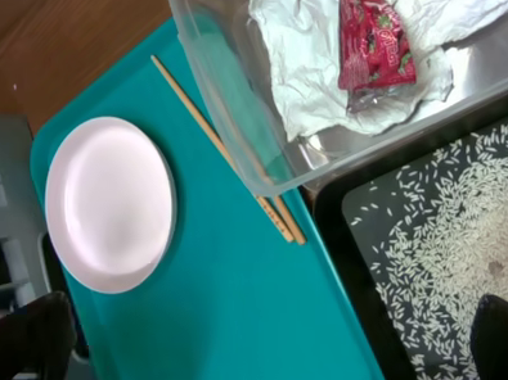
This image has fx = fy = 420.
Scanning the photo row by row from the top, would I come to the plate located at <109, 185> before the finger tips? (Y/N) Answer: Y
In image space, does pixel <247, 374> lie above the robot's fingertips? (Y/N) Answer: N
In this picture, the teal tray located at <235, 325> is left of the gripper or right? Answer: left
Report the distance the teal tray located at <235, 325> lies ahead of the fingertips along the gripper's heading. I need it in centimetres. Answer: 22.1 cm
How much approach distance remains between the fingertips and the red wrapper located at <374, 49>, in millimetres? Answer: 227 mm
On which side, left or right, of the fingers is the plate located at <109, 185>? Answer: left
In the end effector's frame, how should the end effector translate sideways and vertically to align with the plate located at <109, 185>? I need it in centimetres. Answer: 17.8 cm left, 14.1 cm down
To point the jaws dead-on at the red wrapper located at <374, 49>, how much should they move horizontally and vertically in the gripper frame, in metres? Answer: 0.072 m right, 0.023 m up
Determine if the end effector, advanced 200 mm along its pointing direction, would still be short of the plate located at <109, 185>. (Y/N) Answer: Y
